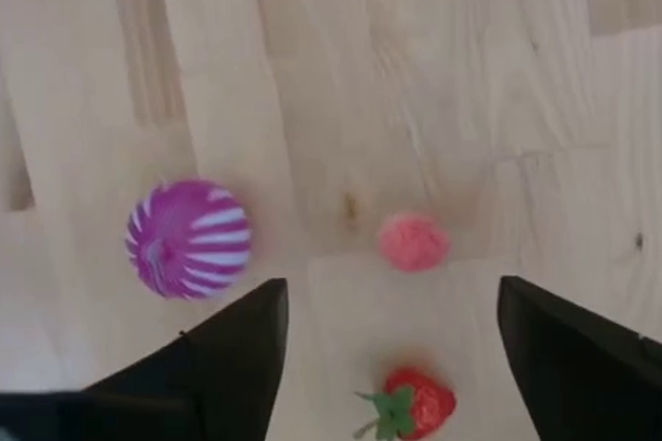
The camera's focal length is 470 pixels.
### Looking at the small pink round toy fruit located at x=188, y=236, how wide is it? Reply in plain English.
Looks like 2.0 in.

### Please work out how wide the pink ball located at x=413, y=242 is. Reply in plain English.
1.2 in

### How far is the pink ball located at x=413, y=242 away from the small pink round toy fruit located at x=188, y=236? Reply in plain English.
It comes to 3.7 in.

### At what distance from the camera does the pink ball located at x=413, y=242 appear? Reply in plain English.
Roughly 7.9 in.

